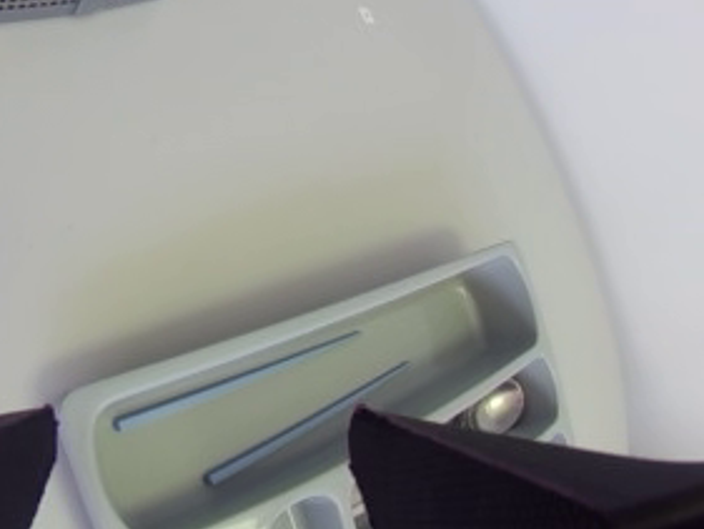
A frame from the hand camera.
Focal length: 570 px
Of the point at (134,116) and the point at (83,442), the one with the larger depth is the point at (134,116).
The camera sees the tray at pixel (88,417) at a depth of 225 millimetres.
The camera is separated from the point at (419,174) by 491 millimetres.
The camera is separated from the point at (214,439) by 296 millimetres.
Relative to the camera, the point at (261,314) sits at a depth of 342 millimetres.
